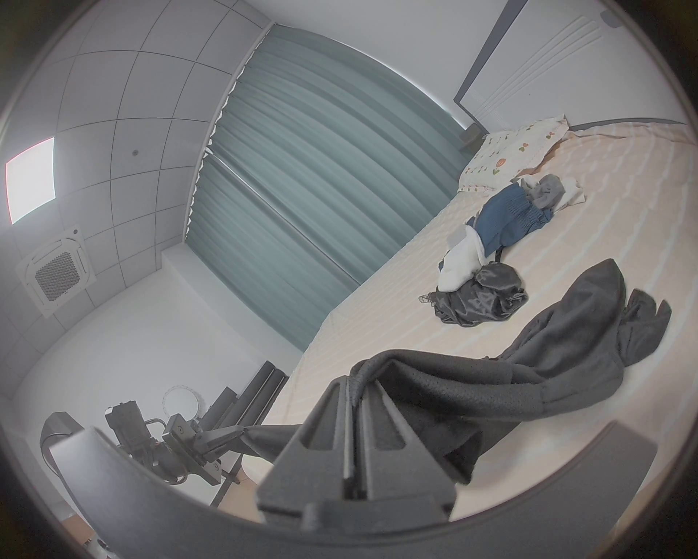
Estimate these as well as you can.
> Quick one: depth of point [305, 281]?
roughly 86.7 inches
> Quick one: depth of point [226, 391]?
roughly 73.3 inches
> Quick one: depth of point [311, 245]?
roughly 77.0 inches
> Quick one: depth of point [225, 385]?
roughly 81.9 inches
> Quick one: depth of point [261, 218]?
roughly 77.4 inches
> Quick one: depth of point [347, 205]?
roughly 65.6 inches
